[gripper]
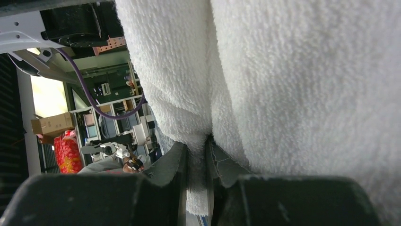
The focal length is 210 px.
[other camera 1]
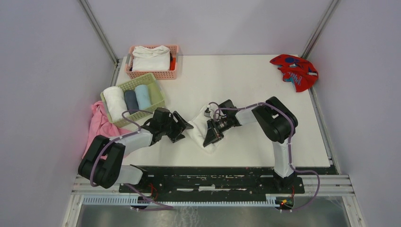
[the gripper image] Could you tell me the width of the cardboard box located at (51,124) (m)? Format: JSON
{"answer_m": 0.30}
